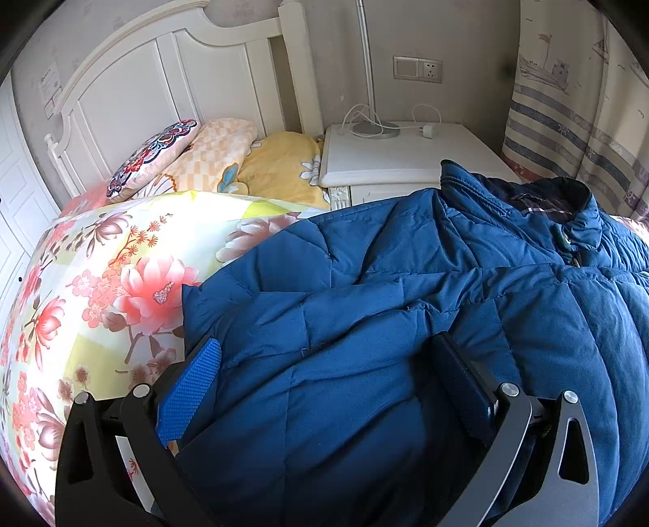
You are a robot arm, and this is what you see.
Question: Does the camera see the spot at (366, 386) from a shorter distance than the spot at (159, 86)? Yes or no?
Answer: yes

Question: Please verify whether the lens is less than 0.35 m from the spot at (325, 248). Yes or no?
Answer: yes

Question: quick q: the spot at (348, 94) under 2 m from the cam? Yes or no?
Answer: yes

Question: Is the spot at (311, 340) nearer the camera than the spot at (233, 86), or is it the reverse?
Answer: spot at (311, 340)

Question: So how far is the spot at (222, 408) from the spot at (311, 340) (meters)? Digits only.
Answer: 0.053

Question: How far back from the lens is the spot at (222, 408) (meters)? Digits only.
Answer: 0.093

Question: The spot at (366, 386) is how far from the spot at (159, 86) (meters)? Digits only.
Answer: 1.085

